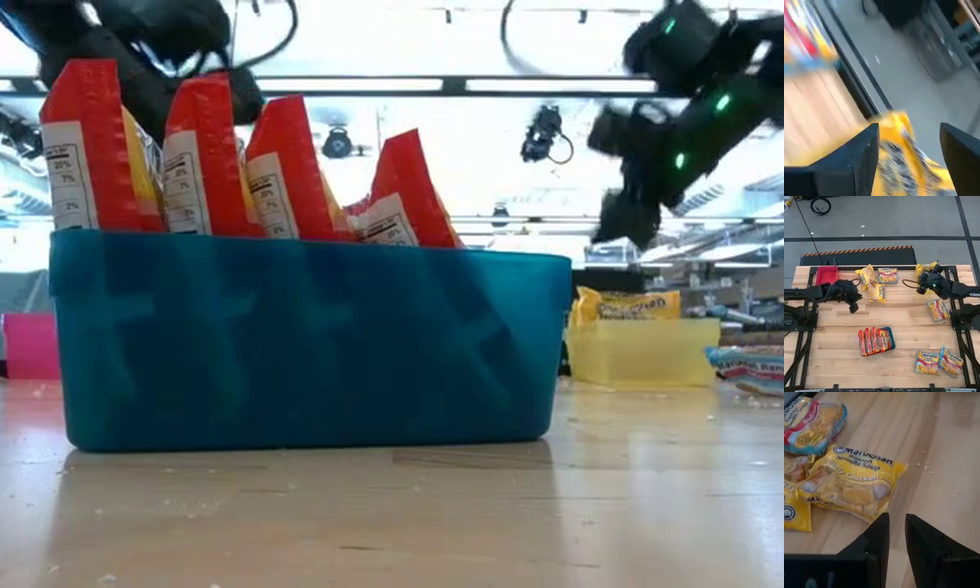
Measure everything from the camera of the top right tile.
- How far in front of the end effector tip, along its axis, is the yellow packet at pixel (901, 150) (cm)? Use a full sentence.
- Along the gripper's pointing direction, the yellow packet at pixel (901, 150) lies ahead of the fingertips by 6.9 centimetres.
